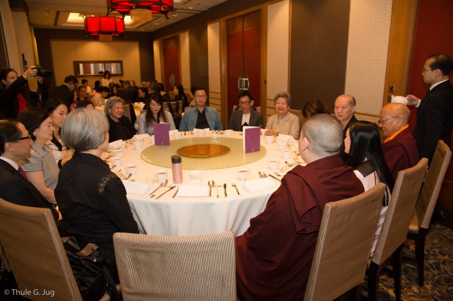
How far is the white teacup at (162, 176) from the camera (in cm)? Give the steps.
Edge pixels: (160, 169), (160, 183)
Real size ≈ 9.6 cm
Apparent size = 183 − 169 = 14 px
Focal length ≈ 310 px
Distance from the camera = focal length × real size / apparent size = 310 × 9.6 / 14 = 212.6 cm
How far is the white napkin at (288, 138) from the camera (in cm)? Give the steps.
Edge pixels: (276, 136), (297, 140)
Real size ≈ 23.0 cm
Apparent size = √((297 − 276)² + (140 − 136)²) = 21 px
Distance from the camera = focal length × real size / apparent size = 310 × 23.0 / 21 = 339.5 cm
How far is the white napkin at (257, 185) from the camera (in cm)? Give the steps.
Edge pixels: (243, 187), (274, 182)
Real size ≈ 21.2 cm
Apparent size = √((274 − 243)² + (187 − 182)²) = 31 px
Distance from the camera = focal length × real size / apparent size = 310 × 21.2 / 31 = 212.0 cm
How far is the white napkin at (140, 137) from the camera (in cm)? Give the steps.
Edge pixels: (131, 138), (149, 137)
Real size ≈ 20.3 cm
Apparent size = √((149 − 131)² + (138 − 137)²) = 18 px
Distance from the camera = focal length × real size / apparent size = 310 × 20.3 / 18 = 349.6 cm
